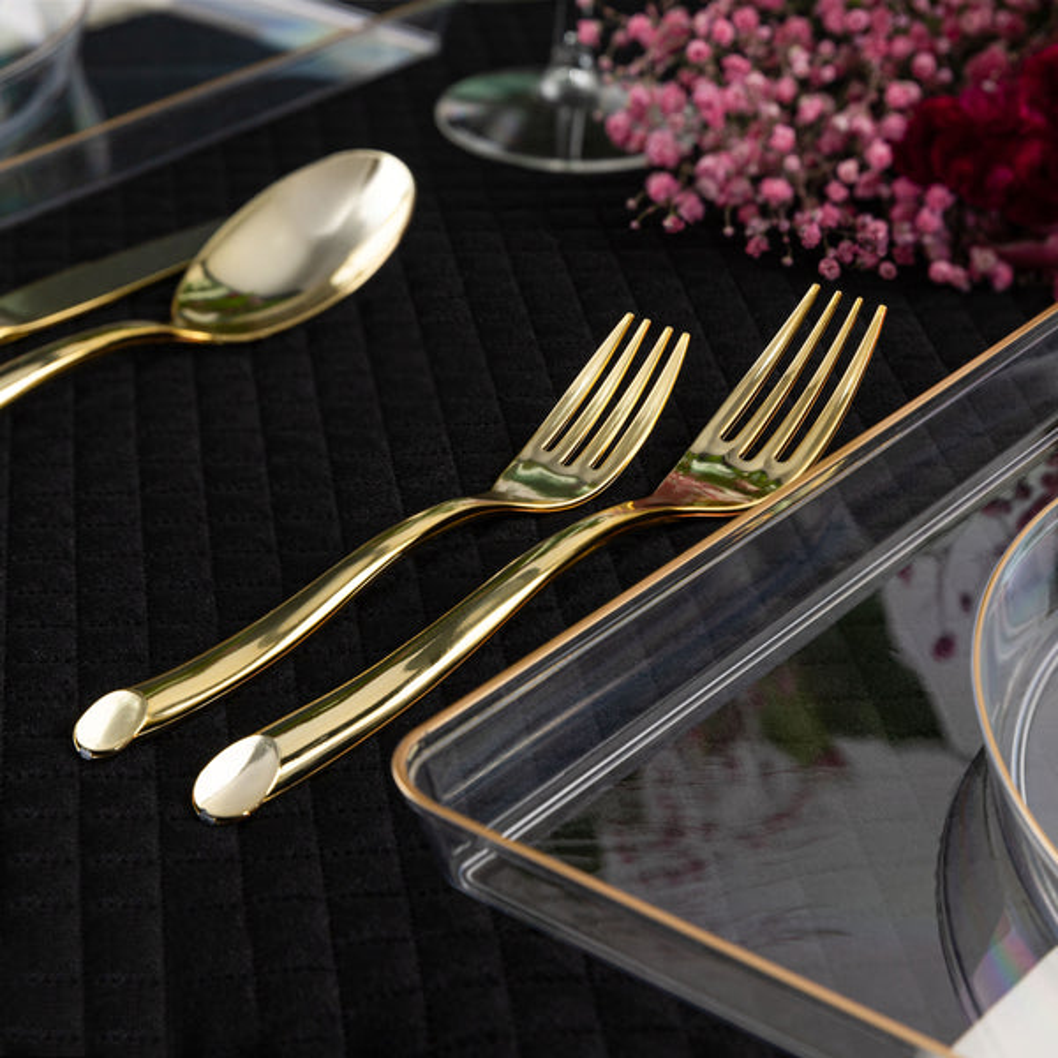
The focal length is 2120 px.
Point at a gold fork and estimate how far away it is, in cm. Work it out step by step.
Position in the image: (478, 616)
Edge pixels: (198, 812), (880, 325)
Apparent span = sqrt((880 - 198)**2 + (812 - 325)**2) = 838 px
Real span ~ 15.6 cm
Distance from the camera = focal length * real span / apparent span = 2120 * 15.6 / 838 = 39.5 cm
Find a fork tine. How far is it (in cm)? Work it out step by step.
Position in the image: (833, 402)
Edge pixels: (783, 471), (880, 305)
Apparent span = sqrt((880 - 783)**2 + (471 - 305)**2) = 192 px
Real span ~ 4.0 cm
Distance from the camera = focal length * real span / apparent span = 2120 * 4.0 / 192 = 44.2 cm
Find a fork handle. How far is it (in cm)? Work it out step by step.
Position in the image: (392, 676)
Edge pixels: (201, 813), (670, 510)
Apparent span = sqrt((670 - 201)**2 + (813 - 510)**2) = 558 px
Real span ~ 9.9 cm
Distance from the camera = focal length * real span / apparent span = 2120 * 9.9 / 558 = 37.6 cm
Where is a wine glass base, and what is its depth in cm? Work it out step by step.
Position in the image: (528, 126)
Edge pixels: (439, 99), (644, 161)
Apparent span = sqrt((644 - 439)**2 + (161 - 99)**2) = 214 px
Real span ~ 5.9 cm
Distance from the camera = focal length * real span / apparent span = 2120 * 5.9 / 214 = 58.4 cm
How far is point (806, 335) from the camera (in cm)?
46.8
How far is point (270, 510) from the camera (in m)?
0.433
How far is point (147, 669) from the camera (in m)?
0.395
